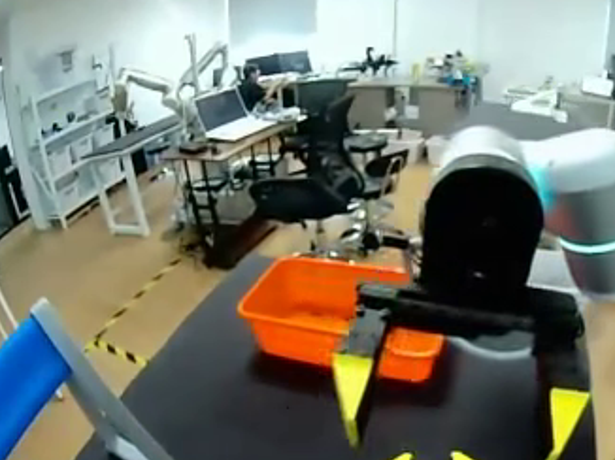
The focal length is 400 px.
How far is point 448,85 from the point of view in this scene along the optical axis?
3434 mm

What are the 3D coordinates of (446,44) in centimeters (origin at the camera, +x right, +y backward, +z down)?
(149.0, -434.7, -234.2)

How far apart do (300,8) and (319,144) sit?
4.227 meters

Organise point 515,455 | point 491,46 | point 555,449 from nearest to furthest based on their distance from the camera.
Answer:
point 555,449 → point 515,455 → point 491,46

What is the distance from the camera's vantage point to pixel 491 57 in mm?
4140

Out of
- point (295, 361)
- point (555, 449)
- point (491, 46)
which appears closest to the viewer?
point (555, 449)

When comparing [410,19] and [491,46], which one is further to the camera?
[410,19]

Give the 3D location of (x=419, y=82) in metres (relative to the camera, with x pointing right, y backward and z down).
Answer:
(0.992, -3.647, -1.481)

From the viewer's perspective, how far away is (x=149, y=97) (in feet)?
15.964

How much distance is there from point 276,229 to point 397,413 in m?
2.391

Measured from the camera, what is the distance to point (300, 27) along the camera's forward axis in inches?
203.56

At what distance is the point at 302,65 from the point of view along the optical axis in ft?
17.476

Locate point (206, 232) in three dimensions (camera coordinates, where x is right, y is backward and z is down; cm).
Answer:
(-66.7, -258.8, -0.2)

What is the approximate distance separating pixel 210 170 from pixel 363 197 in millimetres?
1409

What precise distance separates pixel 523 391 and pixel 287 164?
2.882 meters

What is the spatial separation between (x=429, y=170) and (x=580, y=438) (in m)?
3.318

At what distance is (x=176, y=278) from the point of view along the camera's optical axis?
2415 mm

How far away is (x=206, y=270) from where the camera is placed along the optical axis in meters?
2.423

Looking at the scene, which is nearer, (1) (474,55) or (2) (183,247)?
(2) (183,247)

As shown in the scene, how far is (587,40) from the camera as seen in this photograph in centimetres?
348.5

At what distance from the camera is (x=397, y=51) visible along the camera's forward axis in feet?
15.395

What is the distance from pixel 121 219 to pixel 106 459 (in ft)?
11.197

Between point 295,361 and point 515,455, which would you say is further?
point 295,361
